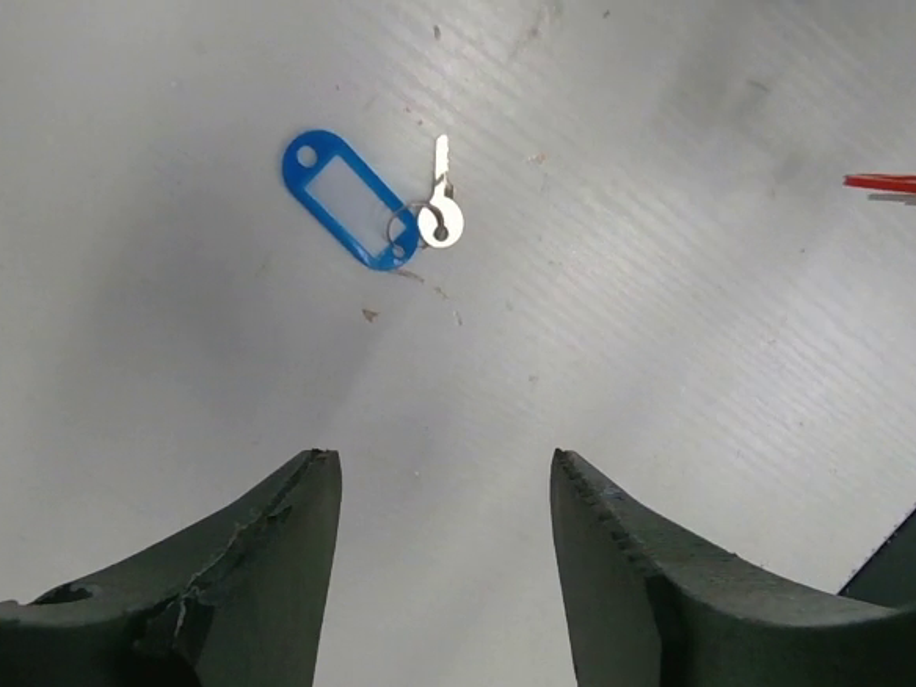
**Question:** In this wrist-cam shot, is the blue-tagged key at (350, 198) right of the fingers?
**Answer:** No

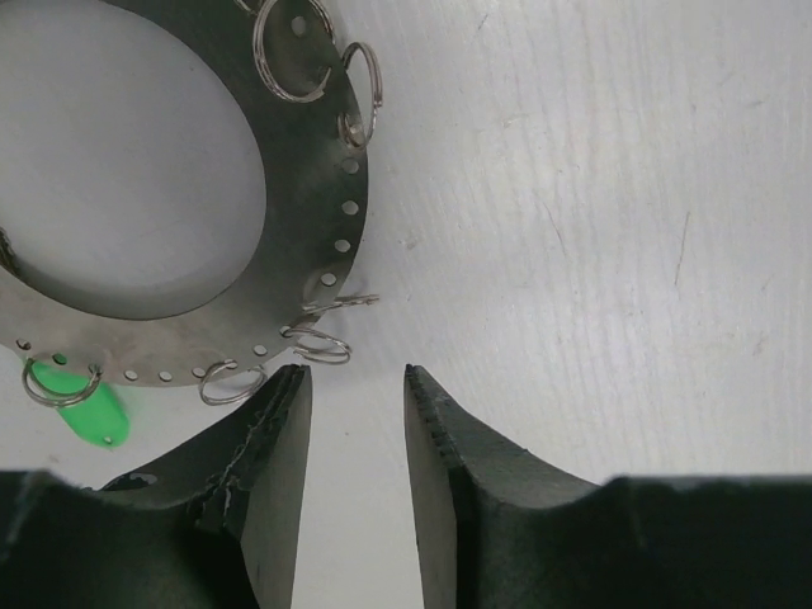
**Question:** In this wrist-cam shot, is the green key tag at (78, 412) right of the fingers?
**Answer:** No

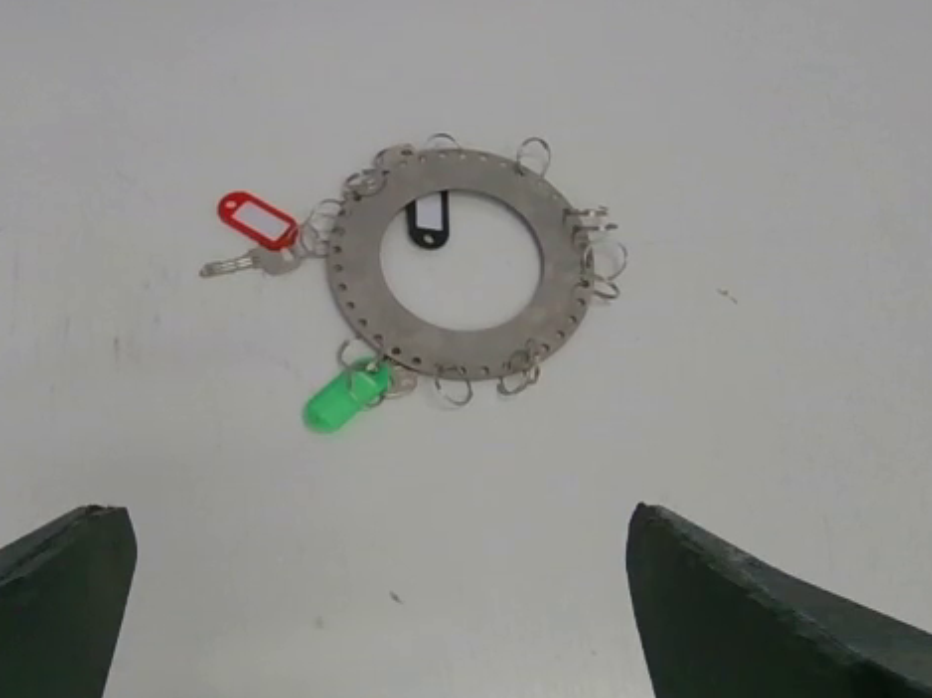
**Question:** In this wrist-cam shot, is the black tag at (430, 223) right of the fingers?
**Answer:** Yes

